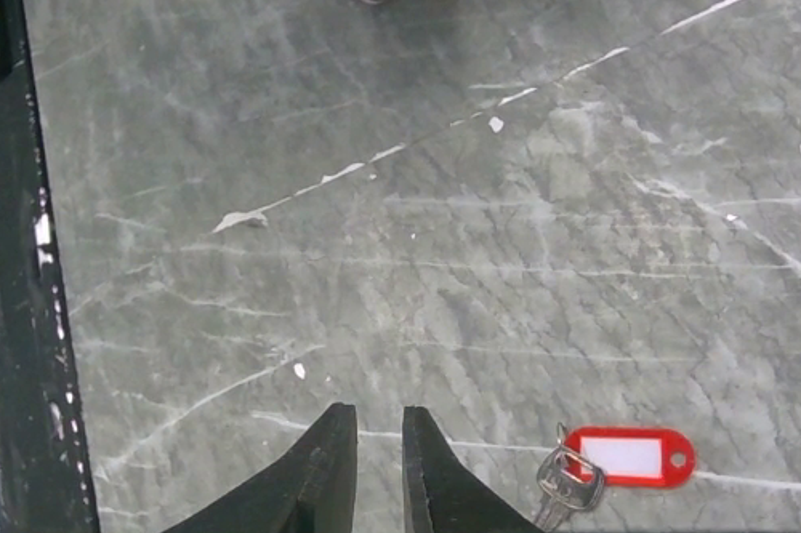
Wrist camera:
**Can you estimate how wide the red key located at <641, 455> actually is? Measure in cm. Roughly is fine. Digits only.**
2

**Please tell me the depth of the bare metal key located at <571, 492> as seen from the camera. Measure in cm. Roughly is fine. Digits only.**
27

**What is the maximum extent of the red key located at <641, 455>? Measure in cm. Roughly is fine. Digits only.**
4

